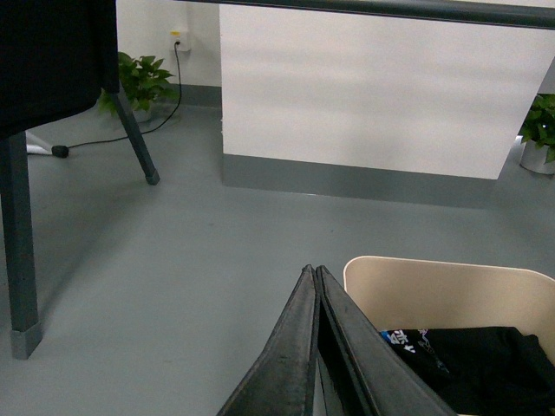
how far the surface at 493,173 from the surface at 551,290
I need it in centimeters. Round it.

68

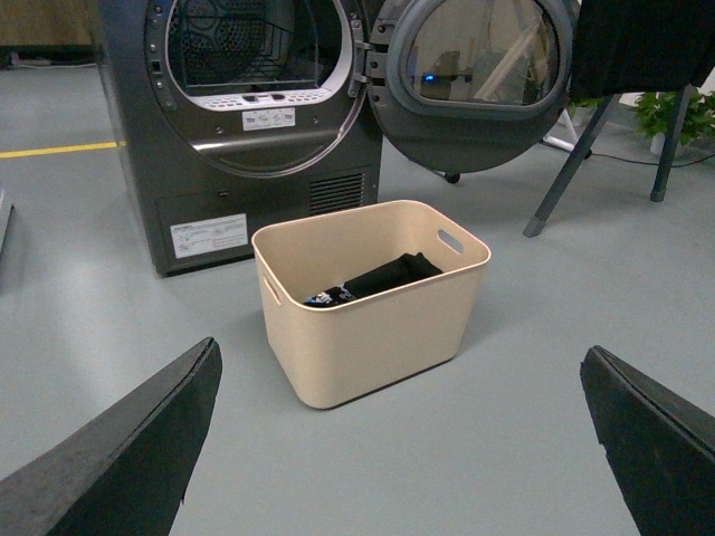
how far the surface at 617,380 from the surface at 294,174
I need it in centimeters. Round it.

104

